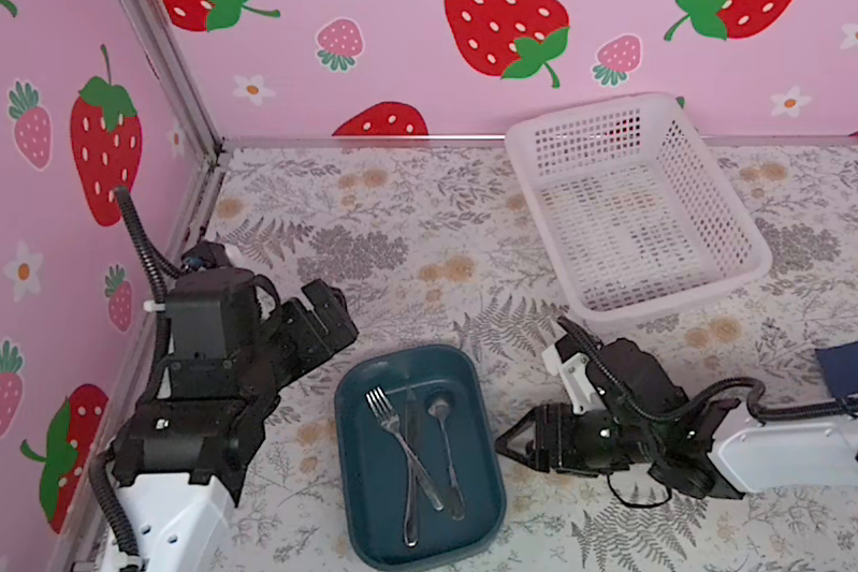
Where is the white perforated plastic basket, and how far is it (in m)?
(636, 218), 1.138 m
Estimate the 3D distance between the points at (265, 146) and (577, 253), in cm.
53.3
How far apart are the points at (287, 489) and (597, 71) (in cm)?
71.2
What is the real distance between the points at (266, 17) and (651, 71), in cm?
56.2
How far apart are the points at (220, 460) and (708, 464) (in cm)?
38.9
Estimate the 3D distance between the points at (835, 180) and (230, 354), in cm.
93.7
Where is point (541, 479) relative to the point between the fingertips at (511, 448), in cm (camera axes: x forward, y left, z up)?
2.9, -3.3, -4.4
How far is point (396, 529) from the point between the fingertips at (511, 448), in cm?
15.4
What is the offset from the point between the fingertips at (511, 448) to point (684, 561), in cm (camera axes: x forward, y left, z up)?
-2.9, -18.7, -11.4
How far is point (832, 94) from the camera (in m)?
1.22
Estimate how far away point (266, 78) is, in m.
1.19
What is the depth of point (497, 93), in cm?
120.1
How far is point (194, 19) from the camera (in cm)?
110.3
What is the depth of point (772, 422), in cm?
62.3
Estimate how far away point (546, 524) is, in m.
0.87
